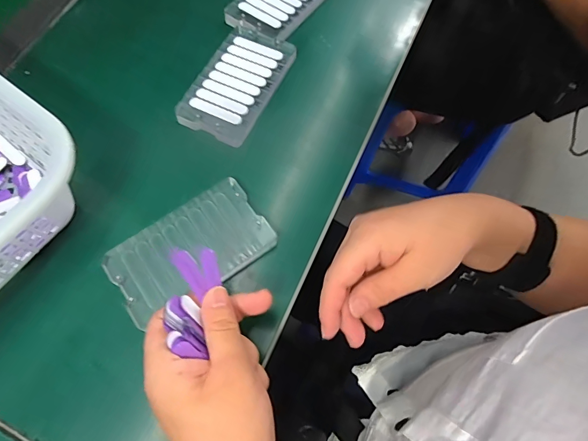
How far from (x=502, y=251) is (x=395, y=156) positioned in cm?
78.8

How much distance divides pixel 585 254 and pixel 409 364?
17.6cm

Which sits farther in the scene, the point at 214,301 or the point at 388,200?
the point at 388,200

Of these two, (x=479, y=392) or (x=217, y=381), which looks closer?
(x=217, y=381)

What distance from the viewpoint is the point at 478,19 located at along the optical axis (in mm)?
562

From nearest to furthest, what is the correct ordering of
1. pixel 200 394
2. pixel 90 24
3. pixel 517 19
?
pixel 200 394 < pixel 90 24 < pixel 517 19

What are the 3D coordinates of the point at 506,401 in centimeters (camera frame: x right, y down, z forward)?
(11.2, 9.7, 21.4)

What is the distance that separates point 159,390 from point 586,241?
0.323 metres

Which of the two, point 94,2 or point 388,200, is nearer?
point 94,2

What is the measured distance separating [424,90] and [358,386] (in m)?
0.480

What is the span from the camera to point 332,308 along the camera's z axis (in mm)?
267

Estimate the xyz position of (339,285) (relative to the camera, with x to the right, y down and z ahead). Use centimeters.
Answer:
(3.0, 4.5, 26.8)

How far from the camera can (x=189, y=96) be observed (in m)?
0.341

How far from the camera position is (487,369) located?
24.1 cm

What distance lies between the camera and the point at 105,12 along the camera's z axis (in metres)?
0.398

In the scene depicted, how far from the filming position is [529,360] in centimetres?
22.4

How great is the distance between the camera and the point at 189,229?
0.964 feet

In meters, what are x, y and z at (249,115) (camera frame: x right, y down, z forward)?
(-0.040, -0.092, 0.335)

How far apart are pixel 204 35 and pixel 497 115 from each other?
0.520m

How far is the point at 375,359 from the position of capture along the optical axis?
1.323ft

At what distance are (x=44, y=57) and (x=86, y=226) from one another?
7.27 inches

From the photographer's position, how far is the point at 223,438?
194 mm

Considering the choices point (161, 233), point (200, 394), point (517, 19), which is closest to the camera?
point (200, 394)
